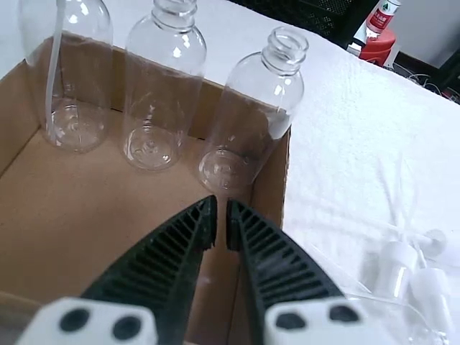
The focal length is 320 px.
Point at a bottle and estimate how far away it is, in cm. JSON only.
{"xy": [165, 44], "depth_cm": 16.1}
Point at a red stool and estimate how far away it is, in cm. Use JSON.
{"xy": [376, 52], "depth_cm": 151.2}
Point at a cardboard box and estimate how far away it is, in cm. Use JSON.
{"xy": [74, 210], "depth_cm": 19.7}
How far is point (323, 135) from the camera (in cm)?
32.7
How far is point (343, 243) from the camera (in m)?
0.252
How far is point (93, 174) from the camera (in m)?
0.216
